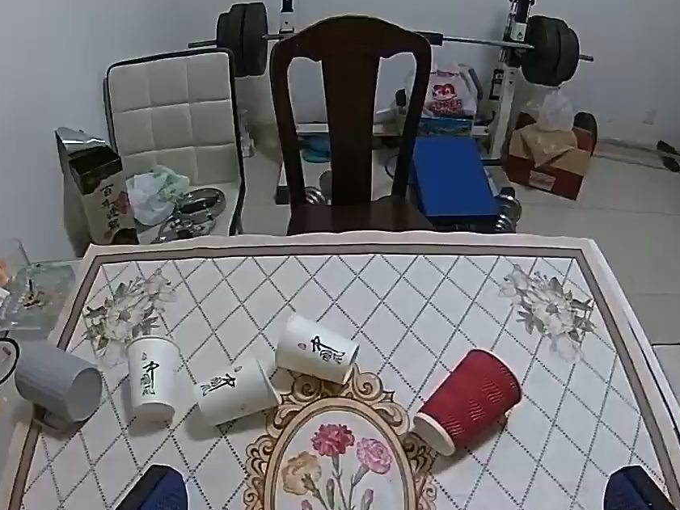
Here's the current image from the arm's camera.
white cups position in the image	column 153, row 381
